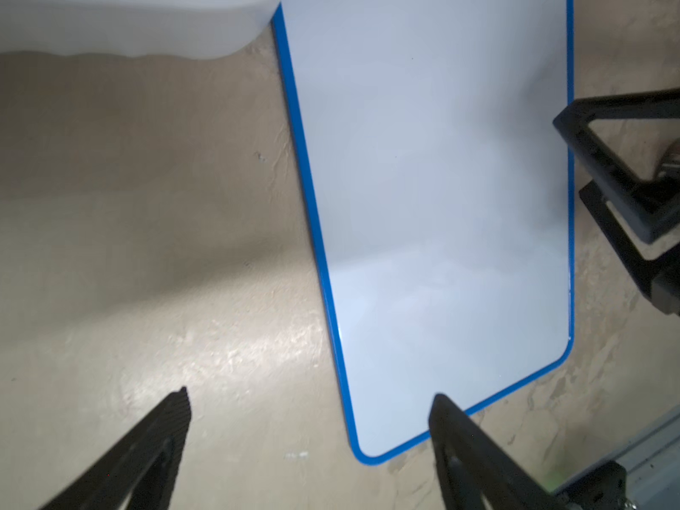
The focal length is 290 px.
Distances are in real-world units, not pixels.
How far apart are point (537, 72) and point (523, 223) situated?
96 millimetres

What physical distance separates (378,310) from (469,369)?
0.316 feet

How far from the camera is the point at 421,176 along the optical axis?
7.15 inches

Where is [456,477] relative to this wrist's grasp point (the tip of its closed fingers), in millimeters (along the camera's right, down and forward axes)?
(43, 11, -9)

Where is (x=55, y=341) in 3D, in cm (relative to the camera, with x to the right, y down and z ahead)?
(-12.9, 3.7, 11.7)

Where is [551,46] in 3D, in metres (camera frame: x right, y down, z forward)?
(0.142, -0.134, 0.208)

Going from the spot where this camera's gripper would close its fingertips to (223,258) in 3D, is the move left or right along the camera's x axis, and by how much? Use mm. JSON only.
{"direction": "left", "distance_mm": 50}

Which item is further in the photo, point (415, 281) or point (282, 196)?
point (415, 281)

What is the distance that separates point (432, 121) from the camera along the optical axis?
0.18 m

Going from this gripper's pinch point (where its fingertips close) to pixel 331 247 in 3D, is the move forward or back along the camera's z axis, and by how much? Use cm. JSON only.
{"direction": "forward", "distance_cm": 6.9}

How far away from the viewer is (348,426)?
7.45 inches

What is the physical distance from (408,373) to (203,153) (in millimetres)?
180

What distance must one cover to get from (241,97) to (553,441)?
1.219 feet

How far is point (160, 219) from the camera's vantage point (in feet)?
0.42

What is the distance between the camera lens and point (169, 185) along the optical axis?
4.97 inches

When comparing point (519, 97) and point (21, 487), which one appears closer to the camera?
point (21, 487)

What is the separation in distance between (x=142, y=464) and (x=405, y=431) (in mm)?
184

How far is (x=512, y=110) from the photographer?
0.666ft

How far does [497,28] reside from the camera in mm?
187

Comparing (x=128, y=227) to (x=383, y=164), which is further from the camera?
(x=383, y=164)

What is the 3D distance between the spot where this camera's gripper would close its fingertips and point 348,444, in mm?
120

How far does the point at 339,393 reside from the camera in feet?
0.60

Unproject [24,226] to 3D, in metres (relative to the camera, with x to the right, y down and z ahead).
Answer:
(-0.133, -0.011, 0.106)

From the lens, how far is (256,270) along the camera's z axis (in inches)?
5.88

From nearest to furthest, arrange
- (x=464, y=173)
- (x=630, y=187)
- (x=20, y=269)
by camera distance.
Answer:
(x=20, y=269), (x=630, y=187), (x=464, y=173)

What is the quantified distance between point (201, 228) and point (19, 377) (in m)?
0.10

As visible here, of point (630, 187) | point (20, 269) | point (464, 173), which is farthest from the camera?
point (464, 173)
